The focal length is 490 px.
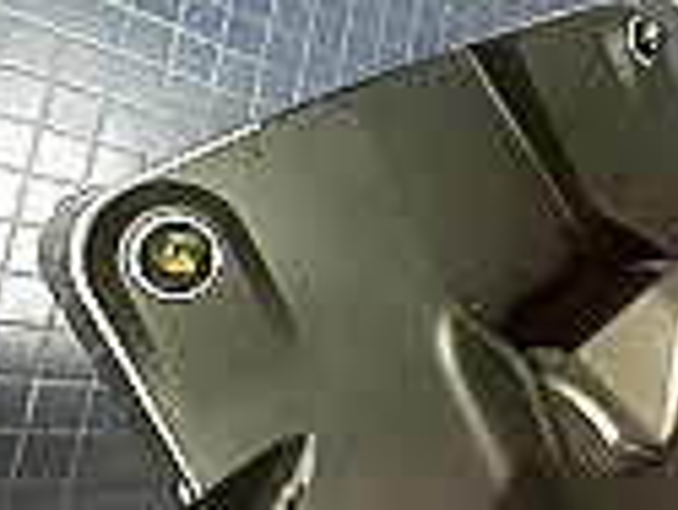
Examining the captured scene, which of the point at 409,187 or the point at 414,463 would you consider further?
the point at 409,187

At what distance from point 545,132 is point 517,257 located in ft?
0.433

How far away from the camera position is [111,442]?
1.858ft

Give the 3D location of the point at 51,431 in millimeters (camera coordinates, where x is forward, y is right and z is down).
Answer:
(550, -313, 193)

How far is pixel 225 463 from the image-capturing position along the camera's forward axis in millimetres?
313

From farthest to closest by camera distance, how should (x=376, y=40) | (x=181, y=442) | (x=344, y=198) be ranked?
(x=376, y=40)
(x=344, y=198)
(x=181, y=442)

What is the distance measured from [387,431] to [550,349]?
5.57 inches

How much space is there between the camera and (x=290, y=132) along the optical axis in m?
0.368

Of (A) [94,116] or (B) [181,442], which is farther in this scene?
(A) [94,116]

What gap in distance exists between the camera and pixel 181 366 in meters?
0.313

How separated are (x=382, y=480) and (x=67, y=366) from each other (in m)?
0.398

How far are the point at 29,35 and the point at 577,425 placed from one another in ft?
2.165

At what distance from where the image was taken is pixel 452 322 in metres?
0.381

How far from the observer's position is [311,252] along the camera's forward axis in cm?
35.7

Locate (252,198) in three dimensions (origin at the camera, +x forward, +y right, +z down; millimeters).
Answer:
(348, -60, -40)

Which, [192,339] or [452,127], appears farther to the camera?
[452,127]

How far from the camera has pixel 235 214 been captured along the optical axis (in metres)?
0.340

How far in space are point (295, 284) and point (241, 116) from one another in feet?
1.178

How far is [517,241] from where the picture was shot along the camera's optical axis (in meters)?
0.467

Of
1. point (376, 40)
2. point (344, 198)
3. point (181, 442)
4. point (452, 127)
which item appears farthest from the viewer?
point (376, 40)

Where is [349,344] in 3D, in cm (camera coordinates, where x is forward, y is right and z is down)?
(35.5, 0.8, 6.5)

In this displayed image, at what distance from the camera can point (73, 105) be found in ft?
1.865

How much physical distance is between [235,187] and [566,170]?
1.101ft
